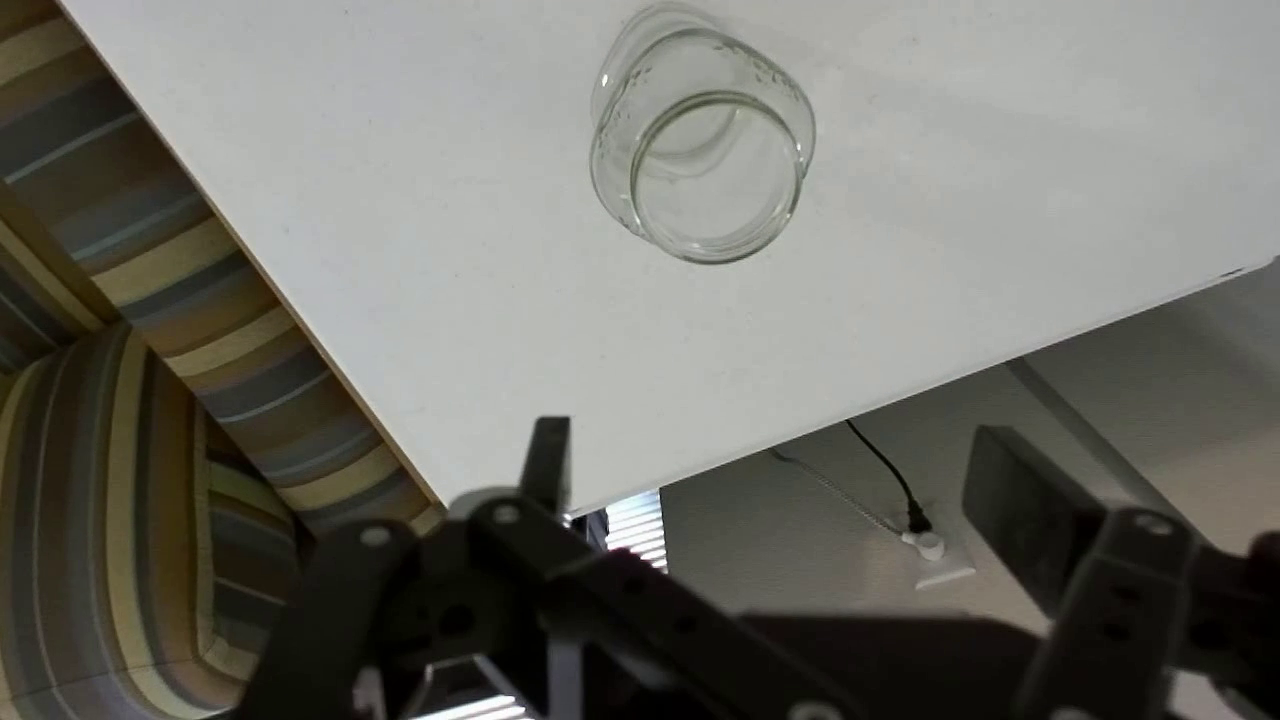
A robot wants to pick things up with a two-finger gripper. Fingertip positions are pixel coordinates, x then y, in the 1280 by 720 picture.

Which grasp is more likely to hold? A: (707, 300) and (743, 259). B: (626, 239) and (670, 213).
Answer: B

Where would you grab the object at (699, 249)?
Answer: [[654, 259], [686, 218]]

